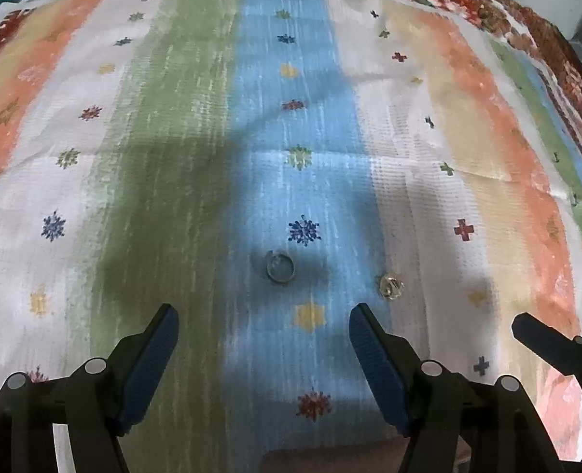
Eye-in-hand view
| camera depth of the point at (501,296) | 22 centimetres. |
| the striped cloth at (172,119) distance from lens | 22 centimetres. |
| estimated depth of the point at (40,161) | 18 centimetres. |
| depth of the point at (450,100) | 30 centimetres. |
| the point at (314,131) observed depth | 24 centimetres. |
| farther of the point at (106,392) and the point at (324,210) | The point at (324,210). |
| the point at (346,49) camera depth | 29 centimetres. |
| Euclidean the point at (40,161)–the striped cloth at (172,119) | 13 centimetres. |
